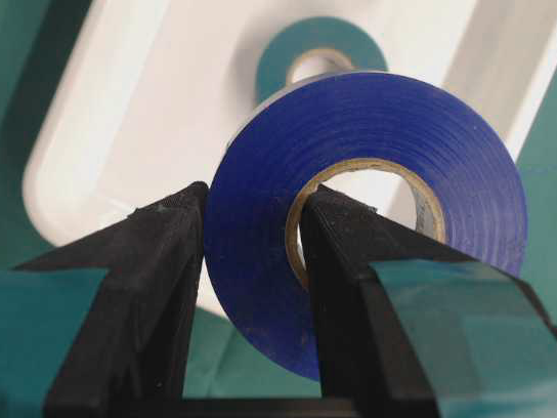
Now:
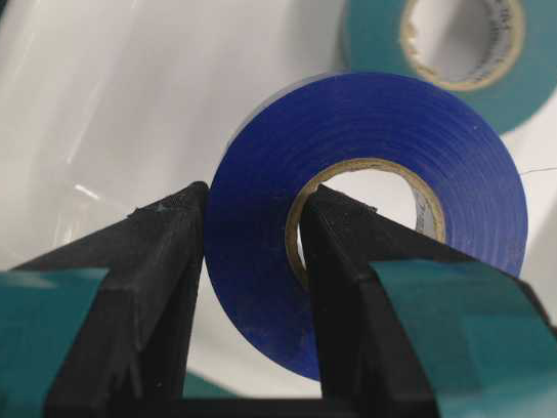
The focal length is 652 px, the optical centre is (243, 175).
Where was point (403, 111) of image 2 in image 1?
moved
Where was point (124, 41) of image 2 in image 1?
[124, 105]
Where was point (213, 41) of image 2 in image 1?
[178, 101]
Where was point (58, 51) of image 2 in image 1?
[86, 111]
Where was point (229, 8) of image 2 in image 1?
[187, 81]
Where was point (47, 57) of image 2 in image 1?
[79, 115]
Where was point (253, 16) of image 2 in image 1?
[201, 85]
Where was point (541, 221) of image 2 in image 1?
[391, 200]
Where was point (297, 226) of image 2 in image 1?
moved
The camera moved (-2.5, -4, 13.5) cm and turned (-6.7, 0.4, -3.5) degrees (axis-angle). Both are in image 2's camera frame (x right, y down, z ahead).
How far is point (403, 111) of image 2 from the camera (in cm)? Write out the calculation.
Match in image 1: it moved, so can't triangulate
Estimated depth ~ 13.5 cm
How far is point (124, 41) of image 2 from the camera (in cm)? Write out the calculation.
Match in image 1: (124, 105)
Lens distortion: small
Without the rotation = (124, 105) rotated by (6.7, -0.4, 3.5) degrees = (124, 19)
Disparity in y = 19 - 41 = -22 px
Pixels from centre = 19 - 175 = -156 px
Depth = (focal length * move down - pixels from centre * move ahead) / disparity = (652 * (-4) - (-156) * 13.5) / (-22) = (-2608 - (-2106)) / (-22) = -502 / (-22) = 22.8 cm
